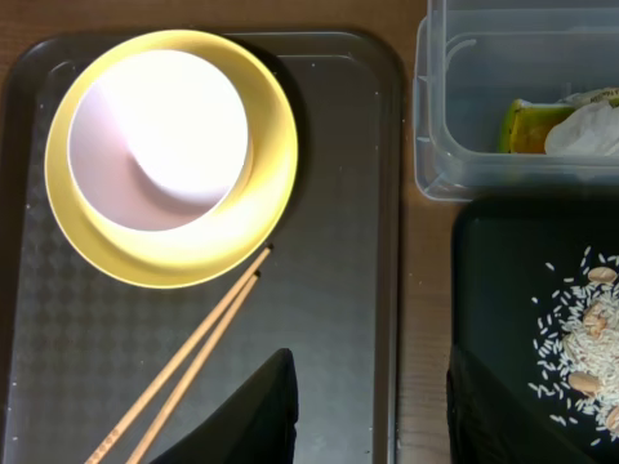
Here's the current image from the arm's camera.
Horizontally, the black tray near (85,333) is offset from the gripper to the left.
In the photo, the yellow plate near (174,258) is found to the left of the gripper.
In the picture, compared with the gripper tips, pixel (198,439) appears lower.
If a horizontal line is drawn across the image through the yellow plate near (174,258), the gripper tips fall below it.
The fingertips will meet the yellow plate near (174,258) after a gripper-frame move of 14.0 cm to the left, 7.5 cm down and 19.7 cm forward.
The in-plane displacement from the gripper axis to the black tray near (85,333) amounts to 20.8 cm to the left and 12.7 cm down.
